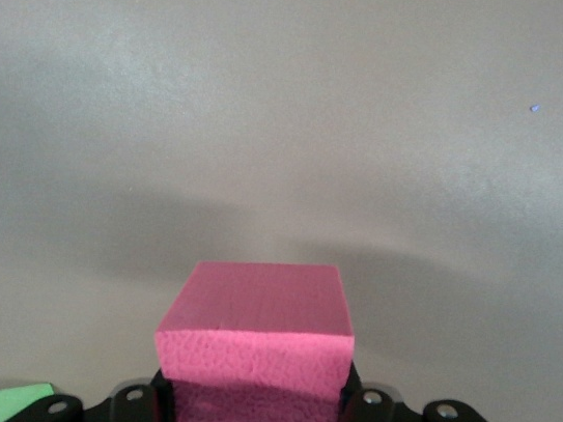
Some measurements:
The estimated depth of the surface at column 532, row 188 from the camera is 27.1 centimetres.
Comparing the surface at column 283, row 387 with the surface at column 378, row 109, the object at greater depth is the surface at column 378, row 109.
The camera depth at the surface at column 508, row 227 is 27.6 centimetres.
The real-world distance between the surface at column 378, row 109 and the surface at column 252, row 153 is approximately 9.0 centimetres.
